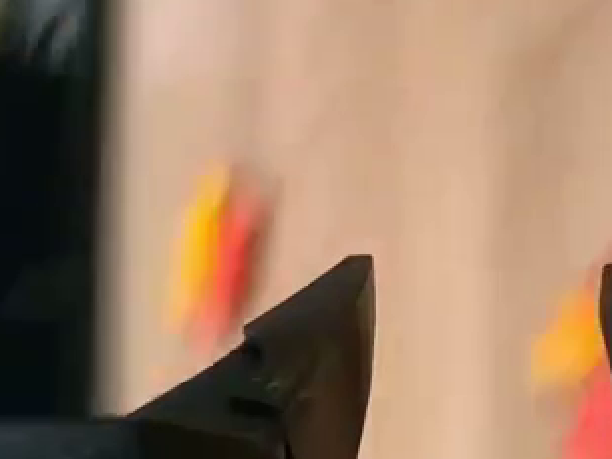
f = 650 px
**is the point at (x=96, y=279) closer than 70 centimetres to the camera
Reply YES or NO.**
YES

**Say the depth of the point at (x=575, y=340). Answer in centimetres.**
25.4 centimetres

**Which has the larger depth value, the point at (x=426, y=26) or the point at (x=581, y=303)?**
the point at (x=426, y=26)

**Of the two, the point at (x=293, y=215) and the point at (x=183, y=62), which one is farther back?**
the point at (x=183, y=62)

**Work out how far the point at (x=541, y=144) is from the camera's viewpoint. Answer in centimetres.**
27.6 centimetres

